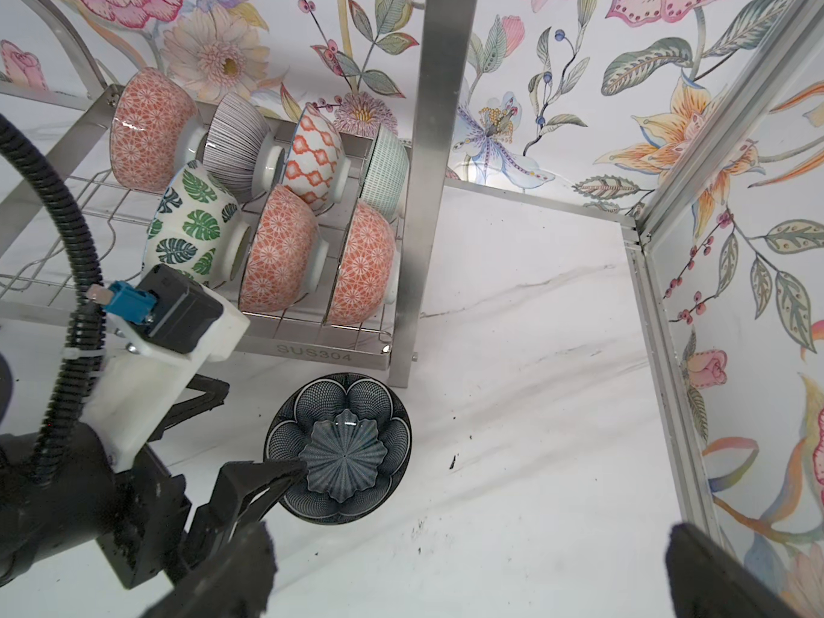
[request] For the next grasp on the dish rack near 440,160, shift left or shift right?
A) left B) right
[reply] A
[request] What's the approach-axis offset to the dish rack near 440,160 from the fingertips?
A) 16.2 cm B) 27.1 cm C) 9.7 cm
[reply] A
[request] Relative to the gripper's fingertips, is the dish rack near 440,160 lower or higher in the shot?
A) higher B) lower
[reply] A
